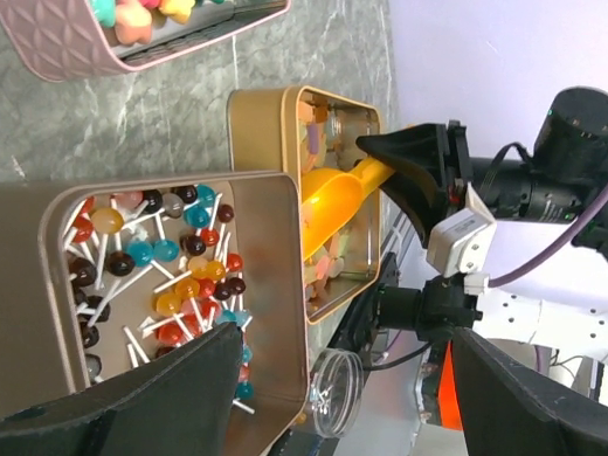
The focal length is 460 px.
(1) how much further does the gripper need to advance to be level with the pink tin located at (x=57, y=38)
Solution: ~112 mm
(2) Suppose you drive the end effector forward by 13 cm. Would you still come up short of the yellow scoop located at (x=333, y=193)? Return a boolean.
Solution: true
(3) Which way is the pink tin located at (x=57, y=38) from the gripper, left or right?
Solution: left
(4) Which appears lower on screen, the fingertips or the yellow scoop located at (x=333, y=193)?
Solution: the fingertips
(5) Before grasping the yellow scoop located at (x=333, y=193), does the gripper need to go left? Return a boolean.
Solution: true
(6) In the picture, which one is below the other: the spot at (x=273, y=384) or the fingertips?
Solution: the spot at (x=273, y=384)
